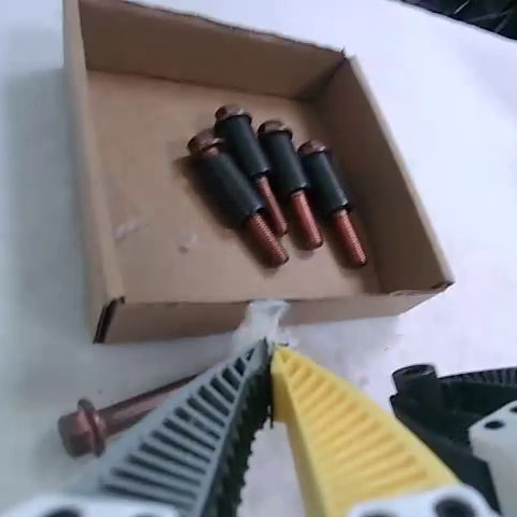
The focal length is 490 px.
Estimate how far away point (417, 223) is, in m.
0.237
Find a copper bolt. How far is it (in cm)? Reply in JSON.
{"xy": [255, 226], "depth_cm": 23.2}
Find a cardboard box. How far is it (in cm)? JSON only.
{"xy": [153, 70], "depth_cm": 24.9}
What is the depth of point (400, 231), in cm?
24.6
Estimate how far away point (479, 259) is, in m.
0.317
